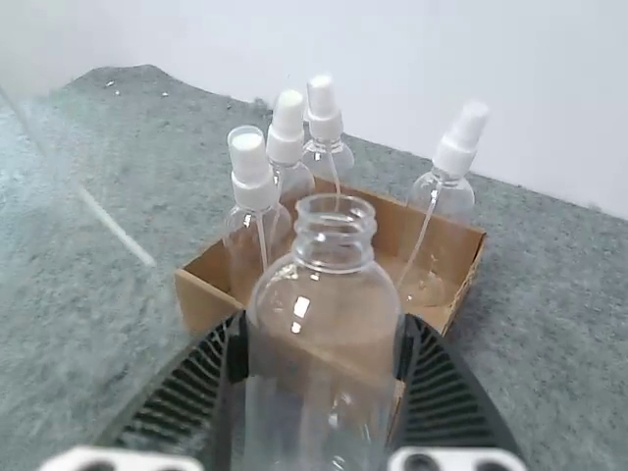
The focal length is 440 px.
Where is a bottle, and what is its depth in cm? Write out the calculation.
Position in the image: (324, 314)
Edges: (248, 332), (398, 334)
Apparent size = √((398 − 248)² + (334 − 332)²) = 150 px
True size ≈ 4.1 cm
Depth = focal length × true size ÷ apparent size = 440 × 4.1 ÷ 150 = 12.0 cm
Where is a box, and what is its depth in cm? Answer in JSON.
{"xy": [201, 284], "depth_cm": 26.6}
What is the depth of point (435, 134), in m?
0.490
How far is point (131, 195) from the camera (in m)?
0.421
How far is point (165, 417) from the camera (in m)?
0.086
